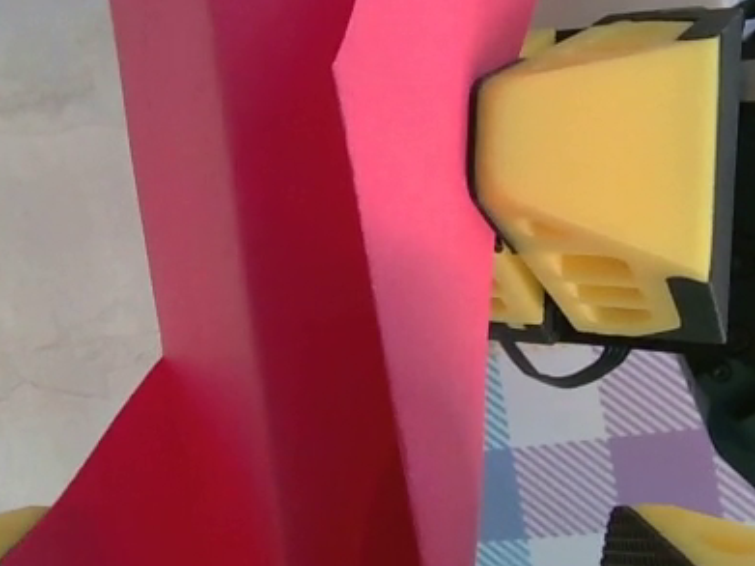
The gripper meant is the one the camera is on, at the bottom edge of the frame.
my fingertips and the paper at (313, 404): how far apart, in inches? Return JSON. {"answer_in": 0.9}
